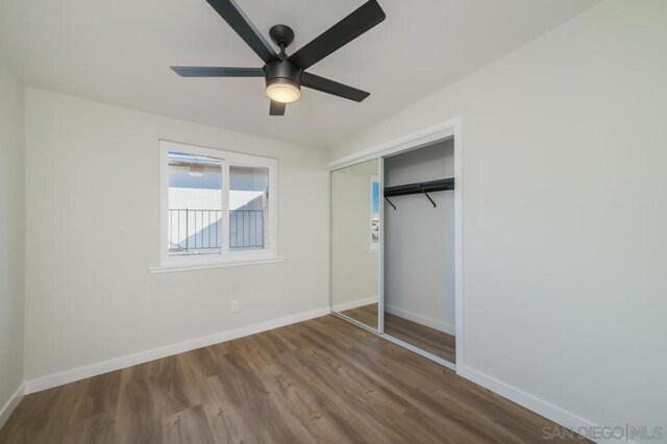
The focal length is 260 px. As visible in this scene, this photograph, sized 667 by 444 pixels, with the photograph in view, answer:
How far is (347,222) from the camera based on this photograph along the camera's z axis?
3588 mm

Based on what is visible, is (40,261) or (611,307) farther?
(40,261)

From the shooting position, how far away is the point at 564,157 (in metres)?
1.61

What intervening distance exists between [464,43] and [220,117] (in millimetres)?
2253

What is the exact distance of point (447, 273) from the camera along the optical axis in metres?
3.01

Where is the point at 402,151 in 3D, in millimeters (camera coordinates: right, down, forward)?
(736, -747, 2727)

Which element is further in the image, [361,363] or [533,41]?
[361,363]

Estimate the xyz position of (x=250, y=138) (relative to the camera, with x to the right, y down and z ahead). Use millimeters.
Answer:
(-1017, -1030, 3150)

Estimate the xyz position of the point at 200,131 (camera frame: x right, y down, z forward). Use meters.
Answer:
(-1.46, -0.99, 2.81)

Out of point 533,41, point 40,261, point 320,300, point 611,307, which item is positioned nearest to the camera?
point 611,307

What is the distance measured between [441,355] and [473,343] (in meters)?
0.51

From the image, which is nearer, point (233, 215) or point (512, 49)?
point (512, 49)

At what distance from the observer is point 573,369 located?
1563 millimetres

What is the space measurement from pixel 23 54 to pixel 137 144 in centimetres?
88

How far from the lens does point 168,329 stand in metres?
2.59

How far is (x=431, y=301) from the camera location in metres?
3.19

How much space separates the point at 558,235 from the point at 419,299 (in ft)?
6.43

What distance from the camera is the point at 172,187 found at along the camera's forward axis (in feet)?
8.89

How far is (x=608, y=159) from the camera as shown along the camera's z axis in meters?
1.45

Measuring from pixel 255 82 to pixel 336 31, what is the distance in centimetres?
112

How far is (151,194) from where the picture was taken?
253cm

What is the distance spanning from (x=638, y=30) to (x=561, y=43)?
33 centimetres

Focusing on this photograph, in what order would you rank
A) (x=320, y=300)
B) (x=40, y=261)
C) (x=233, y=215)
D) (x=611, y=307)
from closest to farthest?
(x=611, y=307)
(x=40, y=261)
(x=233, y=215)
(x=320, y=300)
